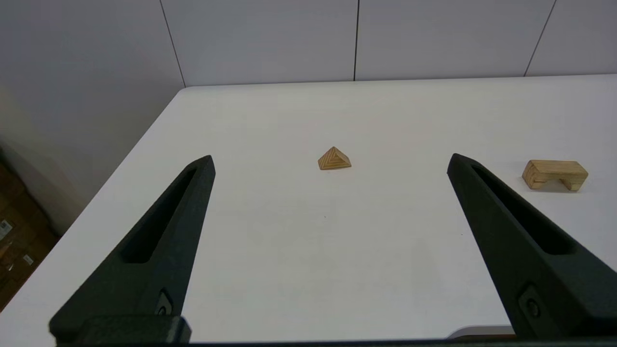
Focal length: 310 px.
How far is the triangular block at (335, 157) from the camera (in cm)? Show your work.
Physical size ~ 4.2 cm
Endpoints: (318, 159), (346, 156)
Apparent size = sqrt((346 - 318)**2 + (159 - 156)**2) = 28 px
Distance = focal length * physical size / apparent size = 310 * 4.2 / 28 = 46.5 cm
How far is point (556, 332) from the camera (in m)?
0.070
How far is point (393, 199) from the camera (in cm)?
41.2
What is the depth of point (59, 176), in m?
0.920
